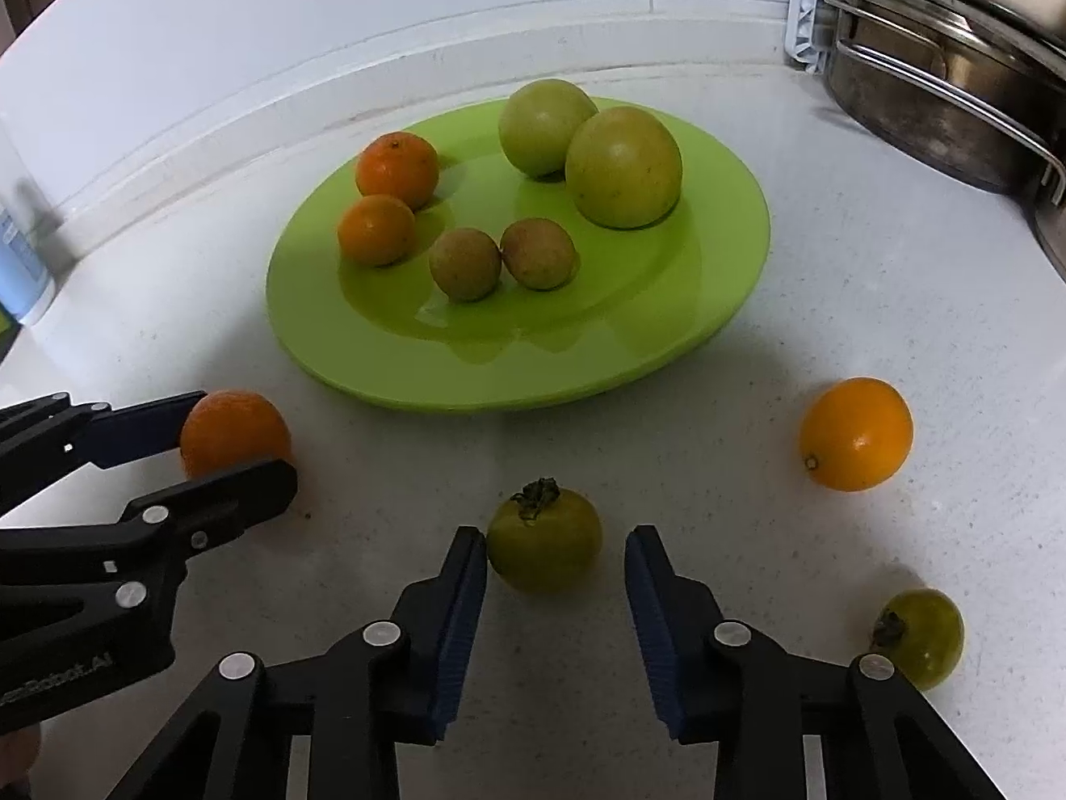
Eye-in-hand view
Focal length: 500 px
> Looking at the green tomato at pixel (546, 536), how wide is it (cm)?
~2.7 cm.
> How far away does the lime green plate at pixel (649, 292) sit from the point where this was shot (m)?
~0.172 m.
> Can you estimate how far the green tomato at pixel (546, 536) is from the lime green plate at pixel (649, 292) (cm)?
~9.8 cm.
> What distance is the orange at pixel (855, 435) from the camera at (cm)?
~11.9 cm.
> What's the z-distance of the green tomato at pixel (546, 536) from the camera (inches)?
~4.5 in.
